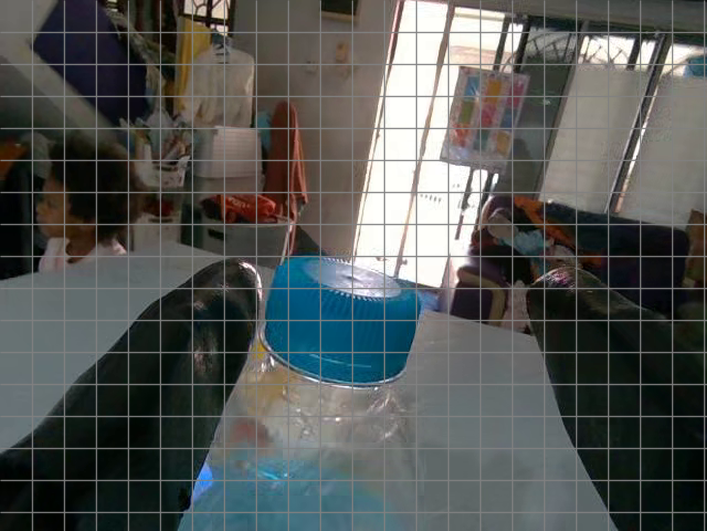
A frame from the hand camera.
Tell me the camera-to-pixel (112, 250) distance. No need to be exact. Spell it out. Nine hundred fifty-four millimetres.
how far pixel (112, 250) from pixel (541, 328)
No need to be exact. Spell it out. One thousand twenty-four millimetres.
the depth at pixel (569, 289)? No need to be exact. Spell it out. Eighty-nine millimetres.
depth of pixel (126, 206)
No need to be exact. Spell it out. Nine hundred thirty-eight millimetres.
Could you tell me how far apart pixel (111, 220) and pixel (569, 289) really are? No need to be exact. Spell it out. One thousand eight millimetres.
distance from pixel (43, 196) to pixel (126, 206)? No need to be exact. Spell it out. One hundred fifty-seven millimetres.
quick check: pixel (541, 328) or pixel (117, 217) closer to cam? Pixel (541, 328).
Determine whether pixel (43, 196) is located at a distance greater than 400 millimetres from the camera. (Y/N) Y.
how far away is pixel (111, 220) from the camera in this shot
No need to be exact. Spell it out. Nine hundred twenty-eight millimetres.
